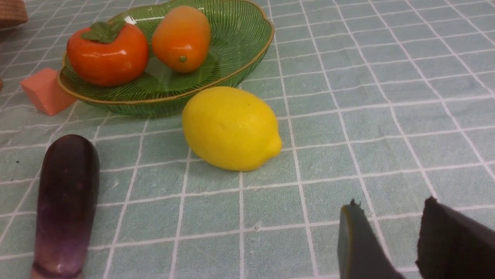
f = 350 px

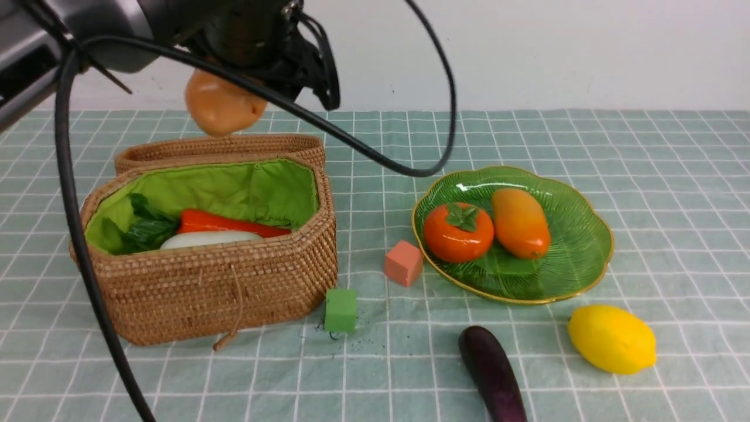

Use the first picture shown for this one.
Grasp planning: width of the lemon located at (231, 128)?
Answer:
Around 3.0 in.
